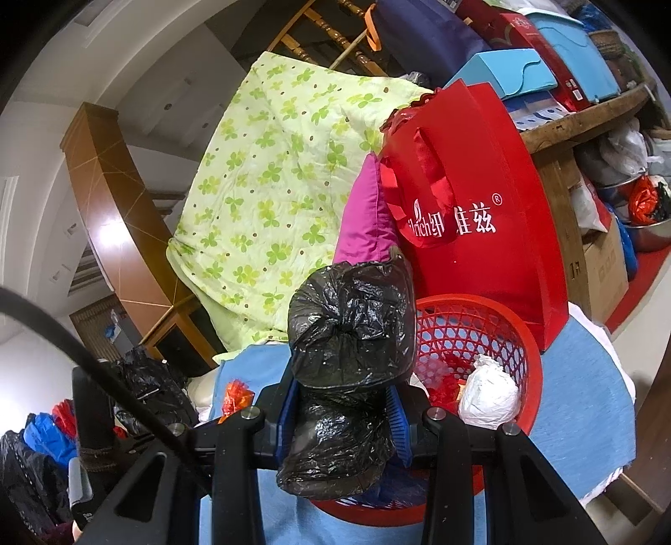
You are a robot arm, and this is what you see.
> How much farther than the spot at pixel 489,100 is the spot at pixel 263,135 from the camera? Tell me briefly.
88.5 cm.
> From the spot at pixel 263,135, how far is the spot at pixel 288,274? Tell me briefly.
72.4 cm or so.
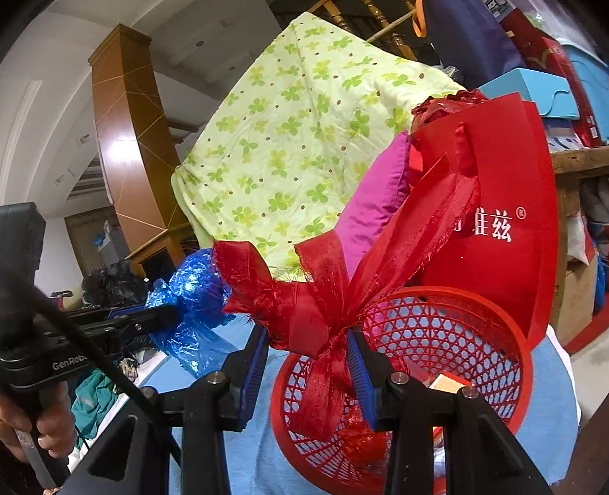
> How much farther than the spot at pixel 161,322 is the spot at pixel 119,281 from the camera? Tell me briefly.
85.1 cm.
> From the spot at pixel 486,330, how far is the spot at pixel 161,322? Tell me briefly.
30.2 cm or so.
